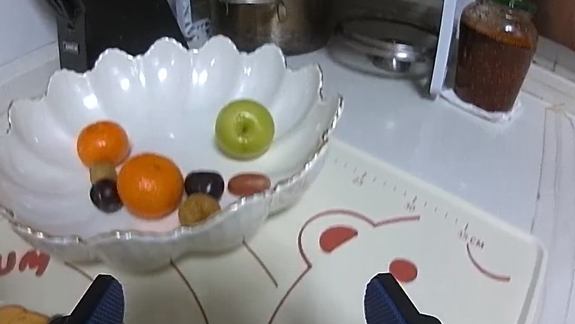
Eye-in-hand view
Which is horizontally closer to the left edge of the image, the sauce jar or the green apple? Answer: The green apple.
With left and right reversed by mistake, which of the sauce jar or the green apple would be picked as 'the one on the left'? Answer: The sauce jar.
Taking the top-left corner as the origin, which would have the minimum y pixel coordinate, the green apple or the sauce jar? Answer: The sauce jar.
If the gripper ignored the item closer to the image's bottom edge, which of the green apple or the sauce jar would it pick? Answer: The sauce jar.
